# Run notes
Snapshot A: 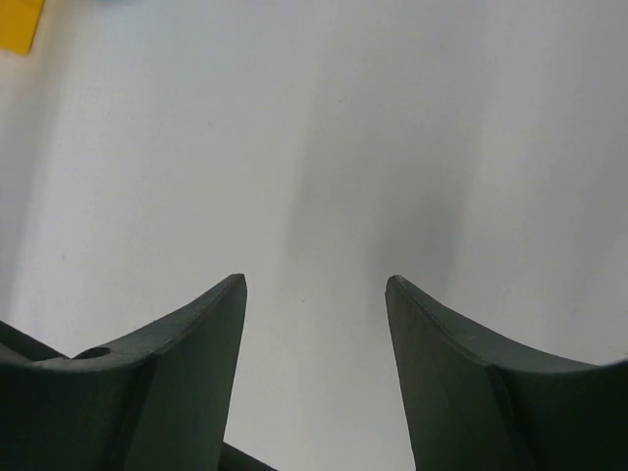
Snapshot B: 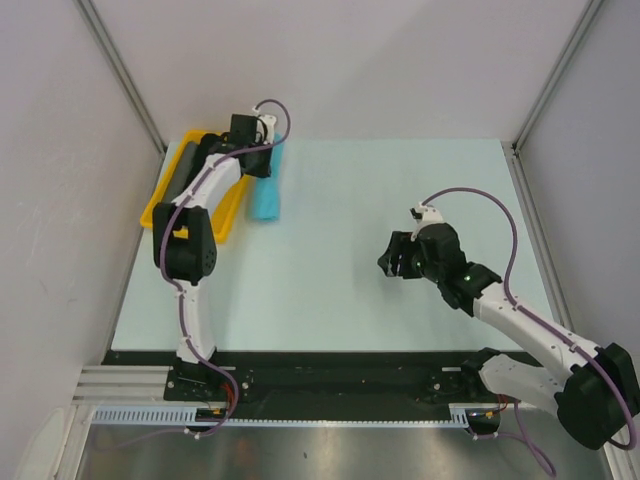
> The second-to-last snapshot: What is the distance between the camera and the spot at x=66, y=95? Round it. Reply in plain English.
About 41 centimeters.
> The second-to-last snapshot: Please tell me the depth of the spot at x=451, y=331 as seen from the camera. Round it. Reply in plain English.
It's roughly 9 centimeters from the lens.
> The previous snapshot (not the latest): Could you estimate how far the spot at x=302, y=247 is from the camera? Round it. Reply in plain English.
About 29 centimeters.
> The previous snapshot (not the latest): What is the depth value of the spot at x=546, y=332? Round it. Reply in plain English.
It's 23 centimeters away.
